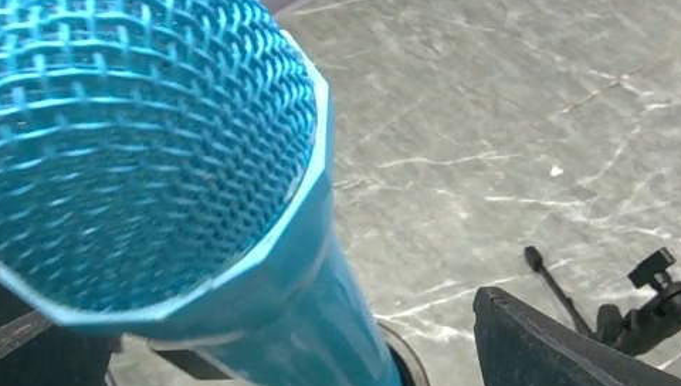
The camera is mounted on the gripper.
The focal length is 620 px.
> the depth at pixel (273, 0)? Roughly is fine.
Roughly 73 cm from the viewpoint.
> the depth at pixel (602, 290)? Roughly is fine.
Roughly 51 cm from the viewpoint.
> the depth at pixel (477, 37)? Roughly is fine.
Roughly 65 cm from the viewpoint.
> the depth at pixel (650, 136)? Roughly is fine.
Roughly 57 cm from the viewpoint.
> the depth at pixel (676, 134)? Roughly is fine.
Roughly 57 cm from the viewpoint.
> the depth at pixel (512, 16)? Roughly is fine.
Roughly 66 cm from the viewpoint.
